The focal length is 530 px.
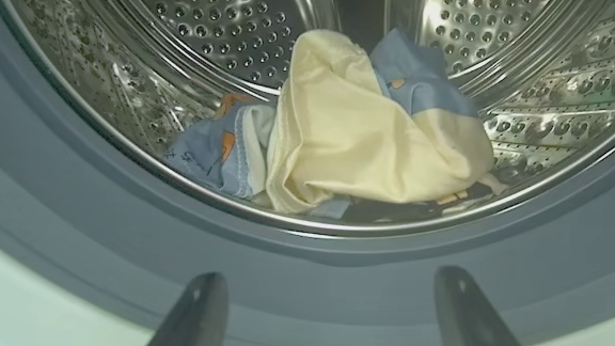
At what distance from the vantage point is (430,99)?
0.868 ft

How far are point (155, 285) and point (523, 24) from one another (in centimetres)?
37.7

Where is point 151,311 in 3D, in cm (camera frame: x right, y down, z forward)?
(-5.6, 5.0, 19.2)

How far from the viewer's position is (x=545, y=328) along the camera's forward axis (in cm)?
20.0

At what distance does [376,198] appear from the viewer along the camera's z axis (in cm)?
26.4

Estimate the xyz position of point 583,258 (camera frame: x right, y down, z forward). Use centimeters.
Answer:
(11.2, 3.5, 20.2)

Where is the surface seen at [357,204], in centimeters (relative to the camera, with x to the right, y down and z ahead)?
(2.6, 1.7, 27.0)

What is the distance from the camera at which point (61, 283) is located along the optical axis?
178 millimetres

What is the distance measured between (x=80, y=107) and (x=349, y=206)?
5.22 inches

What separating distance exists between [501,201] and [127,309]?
6.83 inches

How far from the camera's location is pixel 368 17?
1.463 feet

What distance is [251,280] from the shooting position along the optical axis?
22.0 cm

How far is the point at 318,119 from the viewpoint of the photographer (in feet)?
0.88

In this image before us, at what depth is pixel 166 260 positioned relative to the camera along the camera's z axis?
20.4 centimetres

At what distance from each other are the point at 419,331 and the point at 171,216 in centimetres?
11.4

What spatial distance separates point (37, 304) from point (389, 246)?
148 millimetres

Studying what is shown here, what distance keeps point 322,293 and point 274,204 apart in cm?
6.4

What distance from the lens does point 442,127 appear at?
0.26 metres
